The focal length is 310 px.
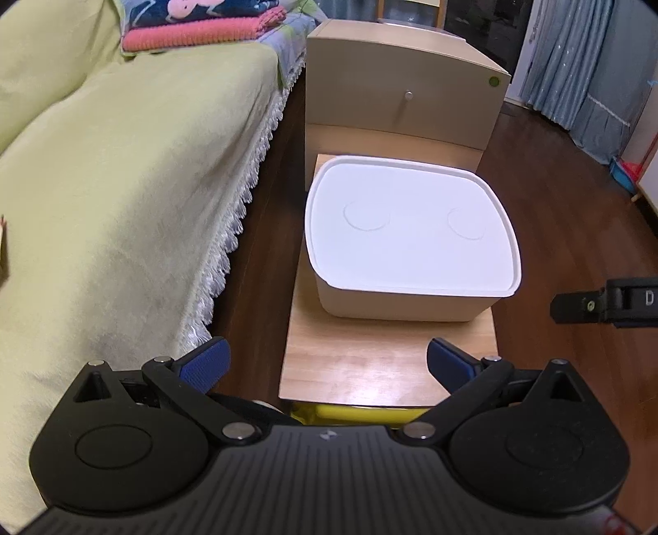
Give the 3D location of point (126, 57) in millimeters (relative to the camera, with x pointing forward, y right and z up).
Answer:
(690, -704, 722)

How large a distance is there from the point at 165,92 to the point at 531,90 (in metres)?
2.229

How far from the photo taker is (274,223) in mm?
803

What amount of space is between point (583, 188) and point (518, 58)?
119.4 cm

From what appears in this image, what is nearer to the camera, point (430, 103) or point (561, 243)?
point (430, 103)

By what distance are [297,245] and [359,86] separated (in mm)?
405

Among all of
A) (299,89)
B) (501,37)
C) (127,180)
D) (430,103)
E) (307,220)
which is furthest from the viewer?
(501,37)

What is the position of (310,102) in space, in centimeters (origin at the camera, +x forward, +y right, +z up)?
(54.6, -4.1, 32.8)

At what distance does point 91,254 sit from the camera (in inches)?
9.06

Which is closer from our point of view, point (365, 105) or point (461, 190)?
point (461, 190)

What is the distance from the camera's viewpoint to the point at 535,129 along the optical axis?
4.722 ft

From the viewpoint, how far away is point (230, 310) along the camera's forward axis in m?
0.646

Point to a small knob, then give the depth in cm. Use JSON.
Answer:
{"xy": [408, 95], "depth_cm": 49.6}

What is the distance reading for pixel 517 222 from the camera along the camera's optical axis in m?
0.878

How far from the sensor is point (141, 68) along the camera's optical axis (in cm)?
55.8

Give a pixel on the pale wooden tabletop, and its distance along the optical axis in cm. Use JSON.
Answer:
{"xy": [370, 353], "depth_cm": 40.9}

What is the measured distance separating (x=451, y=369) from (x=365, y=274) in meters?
0.241

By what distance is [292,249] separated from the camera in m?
0.754

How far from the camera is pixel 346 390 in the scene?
0.381 metres
